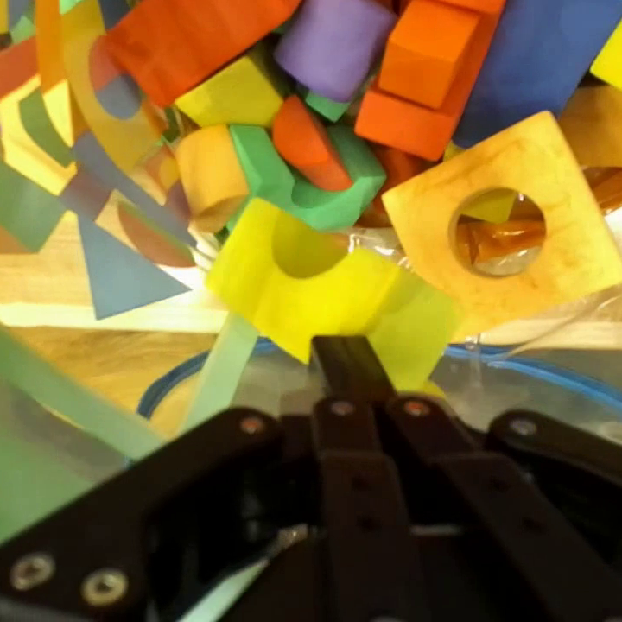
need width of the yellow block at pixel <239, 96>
About 38 mm.
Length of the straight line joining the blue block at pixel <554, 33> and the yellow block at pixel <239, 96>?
About 121 mm.
